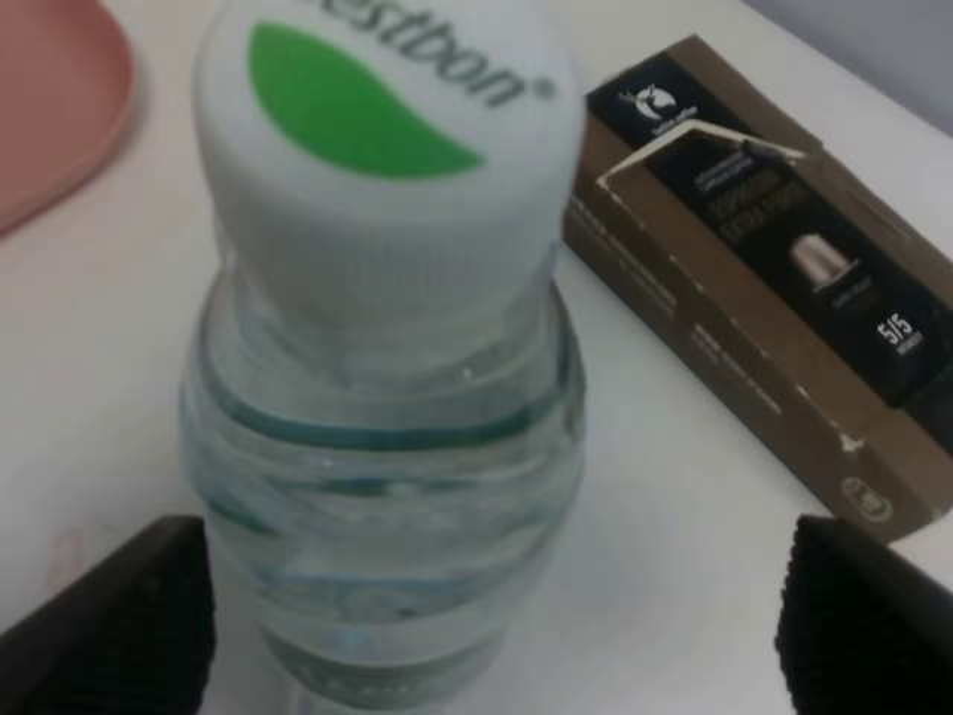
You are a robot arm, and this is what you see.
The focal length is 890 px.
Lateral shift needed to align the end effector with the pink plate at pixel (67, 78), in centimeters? Lining my fingers up with the pink plate at pixel (67, 78) takes a sideways move of 13.4 centimeters to the left.
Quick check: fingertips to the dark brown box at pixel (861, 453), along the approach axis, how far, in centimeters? To be level with the dark brown box at pixel (861, 453), the gripper must still advance 10.1 centimeters.
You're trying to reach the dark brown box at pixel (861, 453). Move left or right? With respect to the fingers, the dark brown box at pixel (861, 453) is located on the right.
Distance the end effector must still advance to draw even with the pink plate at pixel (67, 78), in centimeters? The gripper's remaining advance to be level with the pink plate at pixel (67, 78) is 20.6 centimeters.
